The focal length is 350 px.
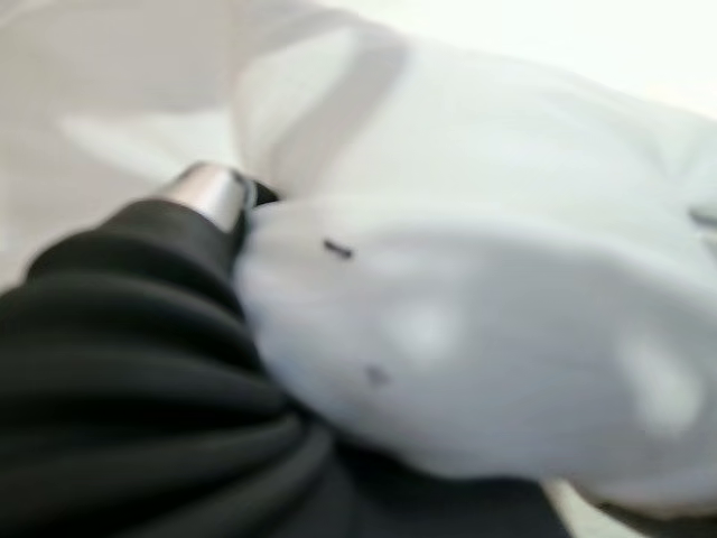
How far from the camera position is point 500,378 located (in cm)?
7.9

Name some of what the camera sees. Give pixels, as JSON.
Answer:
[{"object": "cloth", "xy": [471, 336]}]

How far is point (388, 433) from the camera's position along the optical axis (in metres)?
0.076

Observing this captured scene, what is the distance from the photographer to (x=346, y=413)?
75 millimetres

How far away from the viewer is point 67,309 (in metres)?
0.053
